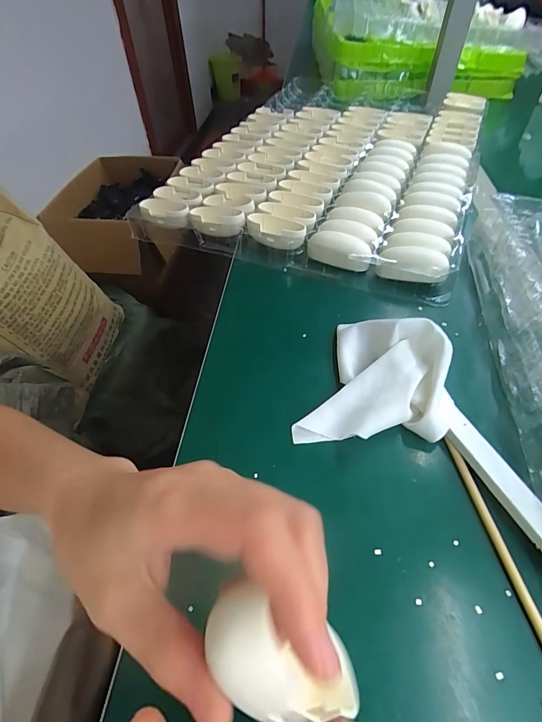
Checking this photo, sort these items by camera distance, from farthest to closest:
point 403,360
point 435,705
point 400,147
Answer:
point 400,147 > point 403,360 > point 435,705

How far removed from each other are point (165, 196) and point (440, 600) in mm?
493

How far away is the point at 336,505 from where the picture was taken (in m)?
0.230

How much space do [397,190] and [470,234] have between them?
107 mm

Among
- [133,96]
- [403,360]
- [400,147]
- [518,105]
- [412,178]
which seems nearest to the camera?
[403,360]

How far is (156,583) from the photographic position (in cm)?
12.4

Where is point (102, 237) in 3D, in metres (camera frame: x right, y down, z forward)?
(-0.517, -0.379, 1.089)

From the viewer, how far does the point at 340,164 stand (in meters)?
0.491

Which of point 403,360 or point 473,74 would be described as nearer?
point 403,360

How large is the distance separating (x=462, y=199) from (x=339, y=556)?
41.6cm

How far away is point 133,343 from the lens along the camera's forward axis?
1.138 metres

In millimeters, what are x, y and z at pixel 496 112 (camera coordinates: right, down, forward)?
(556, -613, 877)

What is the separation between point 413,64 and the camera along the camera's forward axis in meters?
0.727

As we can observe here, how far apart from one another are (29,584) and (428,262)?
1.536ft

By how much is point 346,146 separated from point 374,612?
0.575 meters

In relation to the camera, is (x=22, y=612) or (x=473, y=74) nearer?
(x=22, y=612)

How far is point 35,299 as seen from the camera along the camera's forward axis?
745mm

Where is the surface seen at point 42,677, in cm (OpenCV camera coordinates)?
(-16.6, 23.0, 25.7)

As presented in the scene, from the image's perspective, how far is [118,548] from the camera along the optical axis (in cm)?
12.0

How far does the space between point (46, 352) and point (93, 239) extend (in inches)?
18.52

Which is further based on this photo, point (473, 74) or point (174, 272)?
point (174, 272)

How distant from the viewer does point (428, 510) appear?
0.229 metres

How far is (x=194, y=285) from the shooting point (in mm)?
1140
